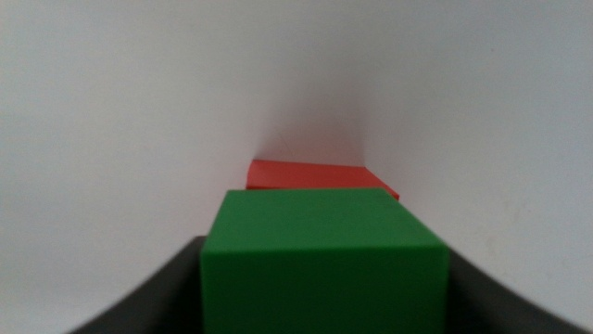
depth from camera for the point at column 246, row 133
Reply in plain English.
The point at column 246, row 133 lies at roughly 16.6 centimeters from the camera.
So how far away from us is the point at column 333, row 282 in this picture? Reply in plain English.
The camera is separated from the point at column 333, row 282 by 8.9 centimeters.
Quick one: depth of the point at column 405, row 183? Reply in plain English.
The point at column 405, row 183 sits 17.7 centimeters from the camera.
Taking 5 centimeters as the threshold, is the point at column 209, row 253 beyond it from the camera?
yes
